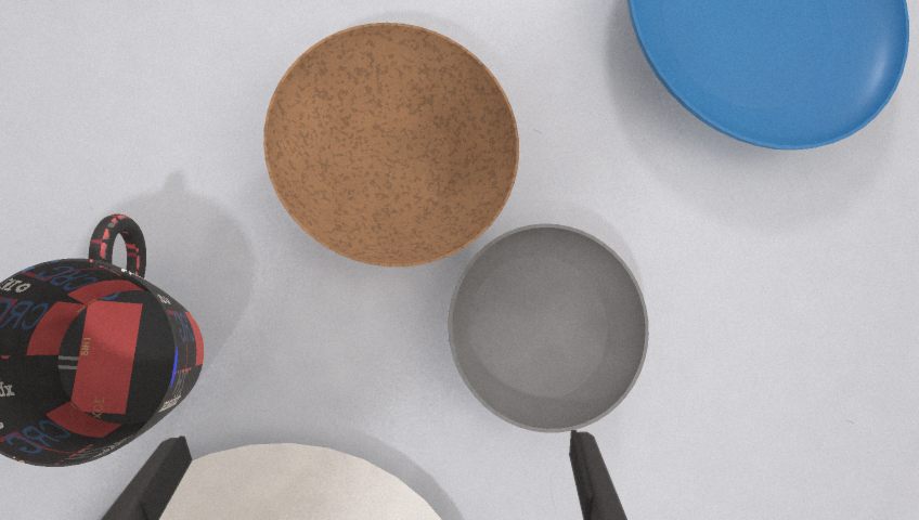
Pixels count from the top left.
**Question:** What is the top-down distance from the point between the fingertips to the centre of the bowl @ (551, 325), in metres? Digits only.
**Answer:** 0.11

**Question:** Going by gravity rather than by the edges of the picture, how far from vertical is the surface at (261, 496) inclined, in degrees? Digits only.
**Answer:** 77

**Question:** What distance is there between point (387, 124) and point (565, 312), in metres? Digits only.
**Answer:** 0.17

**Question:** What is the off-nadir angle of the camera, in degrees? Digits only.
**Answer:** 12

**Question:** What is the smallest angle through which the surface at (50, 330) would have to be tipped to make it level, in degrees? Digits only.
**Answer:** 82

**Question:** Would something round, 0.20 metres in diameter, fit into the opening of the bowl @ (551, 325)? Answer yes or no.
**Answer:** no

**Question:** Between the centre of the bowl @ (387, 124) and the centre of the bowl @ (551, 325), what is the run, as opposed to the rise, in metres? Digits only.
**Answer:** 0.14

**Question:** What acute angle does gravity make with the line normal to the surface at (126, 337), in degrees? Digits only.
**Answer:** 0

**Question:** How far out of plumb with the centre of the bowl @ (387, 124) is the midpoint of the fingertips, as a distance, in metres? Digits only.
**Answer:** 0.14

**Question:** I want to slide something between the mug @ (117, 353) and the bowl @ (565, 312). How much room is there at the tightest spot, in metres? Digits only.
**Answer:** 0.14

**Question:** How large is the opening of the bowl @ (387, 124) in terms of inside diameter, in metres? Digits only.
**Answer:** 0.14

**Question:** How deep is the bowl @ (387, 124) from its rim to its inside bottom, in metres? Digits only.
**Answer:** 0.04

